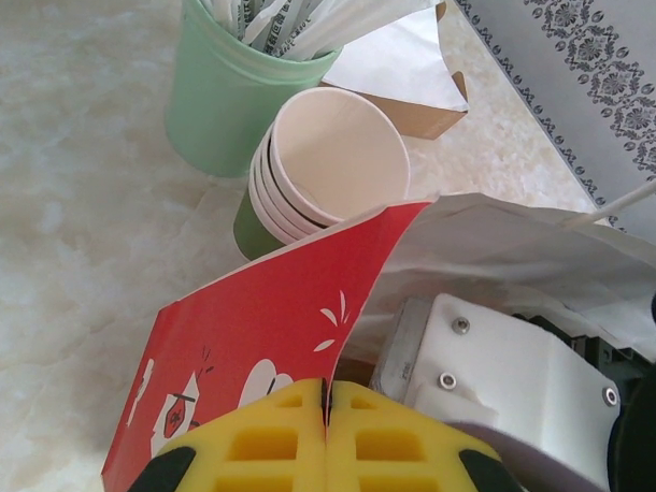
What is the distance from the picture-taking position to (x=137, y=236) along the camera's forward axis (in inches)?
13.11

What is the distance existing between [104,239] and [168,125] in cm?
11.1

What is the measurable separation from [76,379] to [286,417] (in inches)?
10.94

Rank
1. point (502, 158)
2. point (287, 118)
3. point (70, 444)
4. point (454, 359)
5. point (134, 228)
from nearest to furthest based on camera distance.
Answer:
1. point (454, 359)
2. point (287, 118)
3. point (70, 444)
4. point (134, 228)
5. point (502, 158)

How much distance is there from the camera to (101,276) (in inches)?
12.35

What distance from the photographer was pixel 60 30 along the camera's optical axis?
0.36m

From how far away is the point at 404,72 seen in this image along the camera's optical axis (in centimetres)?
46.4

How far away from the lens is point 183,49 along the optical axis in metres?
0.28

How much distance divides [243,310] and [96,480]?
0.22 m

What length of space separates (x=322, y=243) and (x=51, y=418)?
0.26 metres

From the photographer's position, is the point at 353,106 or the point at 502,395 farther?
the point at 353,106

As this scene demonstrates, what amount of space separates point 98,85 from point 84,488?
0.31 m

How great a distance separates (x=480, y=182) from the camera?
52.3cm

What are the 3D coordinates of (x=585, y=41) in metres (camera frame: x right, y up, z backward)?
(0.364, 0.290, -0.597)

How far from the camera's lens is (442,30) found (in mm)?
585

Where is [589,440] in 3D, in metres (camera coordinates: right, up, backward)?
(0.077, -0.058, -0.124)

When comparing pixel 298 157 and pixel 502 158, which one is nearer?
pixel 298 157

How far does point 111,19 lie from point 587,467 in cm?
46.1

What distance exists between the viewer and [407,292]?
0.18m

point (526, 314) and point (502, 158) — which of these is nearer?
point (526, 314)

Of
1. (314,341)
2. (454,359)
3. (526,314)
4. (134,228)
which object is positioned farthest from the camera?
(134,228)

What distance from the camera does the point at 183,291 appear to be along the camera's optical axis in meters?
0.34

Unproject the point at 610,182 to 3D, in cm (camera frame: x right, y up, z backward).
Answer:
(44.2, 10.0, -66.1)
